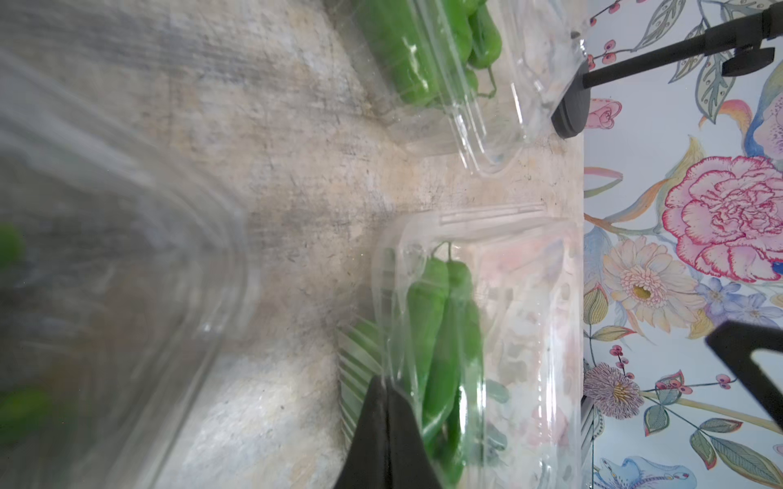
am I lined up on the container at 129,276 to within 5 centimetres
no
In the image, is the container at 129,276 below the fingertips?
no
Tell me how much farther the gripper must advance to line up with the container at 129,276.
0.8 centimetres
